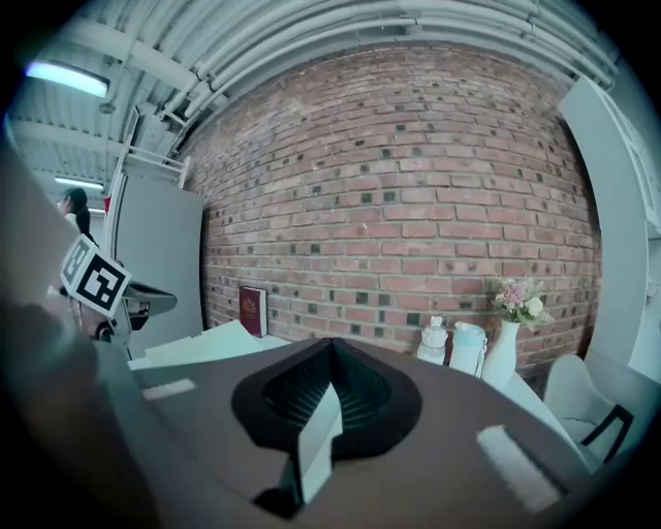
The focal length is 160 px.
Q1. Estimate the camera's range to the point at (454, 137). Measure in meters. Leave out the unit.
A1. 0.387

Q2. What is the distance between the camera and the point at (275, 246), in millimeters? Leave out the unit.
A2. 649

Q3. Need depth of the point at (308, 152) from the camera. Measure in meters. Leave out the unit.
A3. 0.590

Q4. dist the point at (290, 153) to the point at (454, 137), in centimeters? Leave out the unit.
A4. 68.0

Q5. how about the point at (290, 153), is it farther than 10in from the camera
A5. yep

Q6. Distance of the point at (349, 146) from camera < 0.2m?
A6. nope

